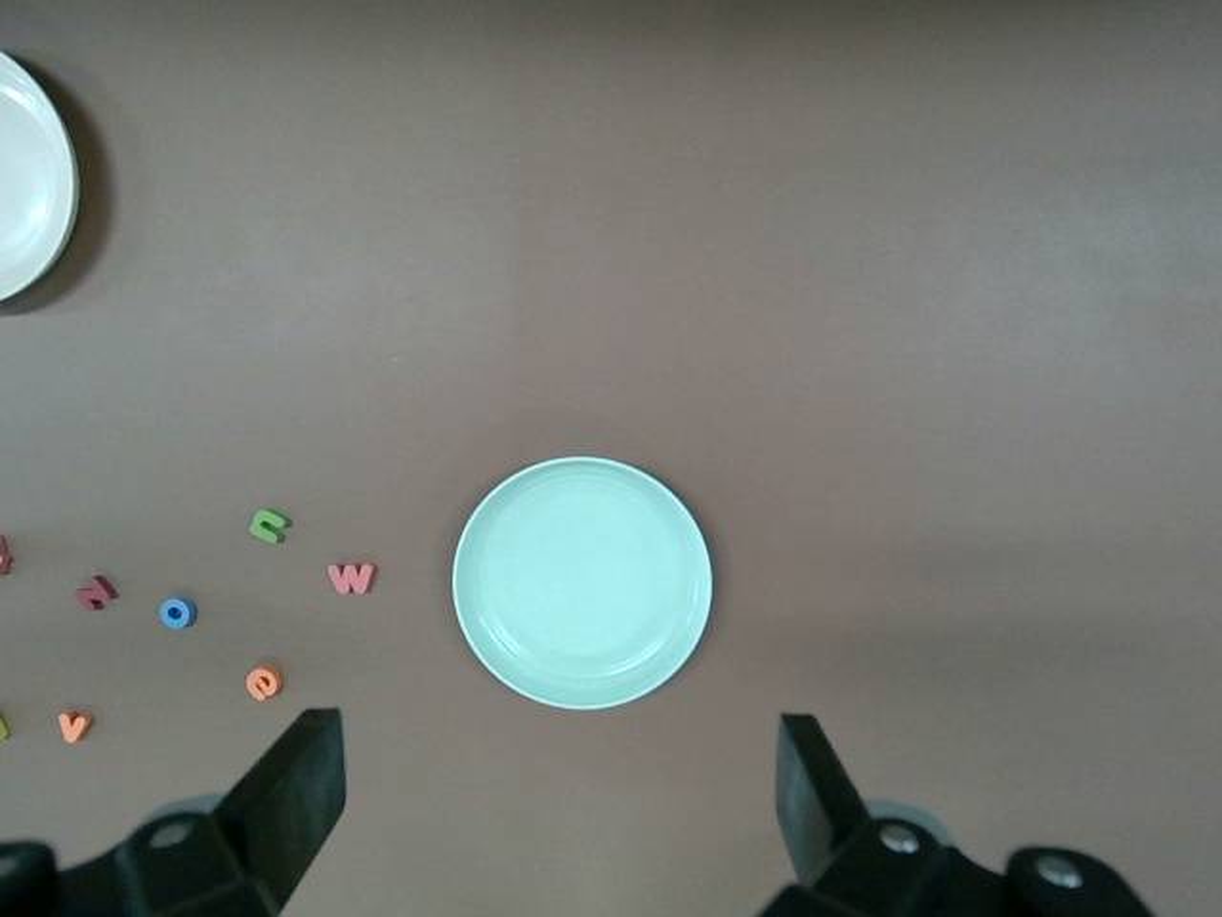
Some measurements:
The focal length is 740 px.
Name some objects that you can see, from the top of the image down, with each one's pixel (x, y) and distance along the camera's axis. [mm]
pink letter w: [346, 579]; 595 mm
turquoise plate: [579, 581]; 582 mm
blue letter o: [178, 612]; 604 mm
orange letter: [264, 682]; 607 mm
orange letter: [73, 726]; 618 mm

